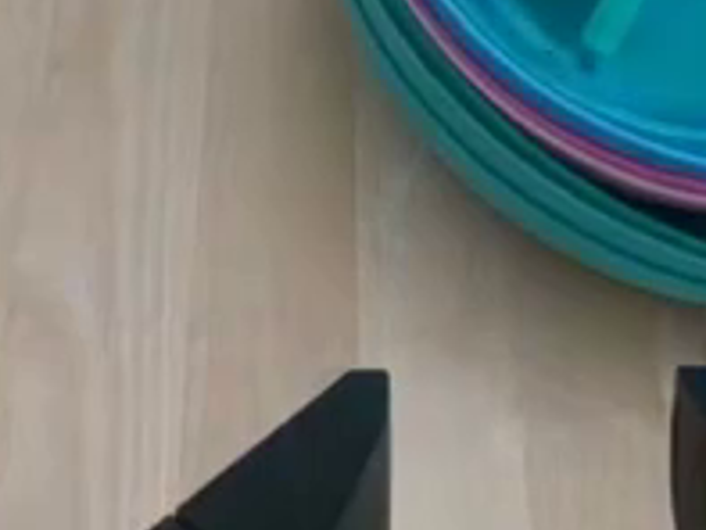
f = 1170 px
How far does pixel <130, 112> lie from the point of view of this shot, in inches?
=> Depth: 13.6 in.
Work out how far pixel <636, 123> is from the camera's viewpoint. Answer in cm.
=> Looks like 31.0 cm.
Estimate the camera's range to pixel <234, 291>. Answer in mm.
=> Looks like 327 mm.
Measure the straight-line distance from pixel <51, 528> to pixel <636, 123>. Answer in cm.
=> Close to 18.1 cm.
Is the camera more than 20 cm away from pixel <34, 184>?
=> Yes.
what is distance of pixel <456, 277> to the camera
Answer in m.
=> About 0.349 m.
